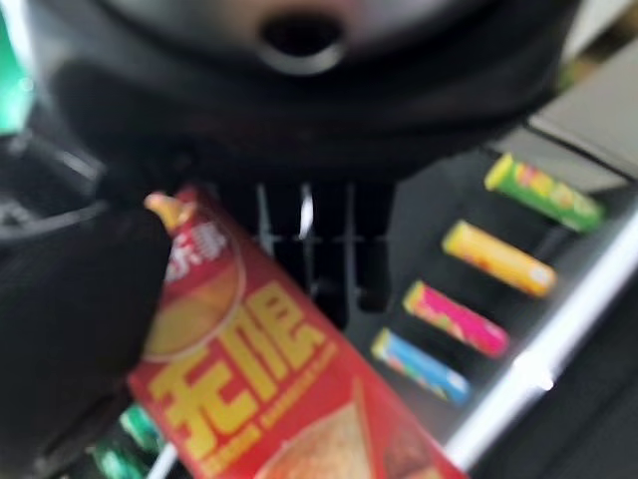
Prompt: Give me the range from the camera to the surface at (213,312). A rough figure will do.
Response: 8 centimetres or so.

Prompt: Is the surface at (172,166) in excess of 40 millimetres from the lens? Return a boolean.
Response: True

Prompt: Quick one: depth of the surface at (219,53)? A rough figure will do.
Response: It's about 5 centimetres away.

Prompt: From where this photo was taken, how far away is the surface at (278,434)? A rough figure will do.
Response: About 7 centimetres.

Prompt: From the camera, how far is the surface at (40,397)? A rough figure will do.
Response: 6 centimetres or so.

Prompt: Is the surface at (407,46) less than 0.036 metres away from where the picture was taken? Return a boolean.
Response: False

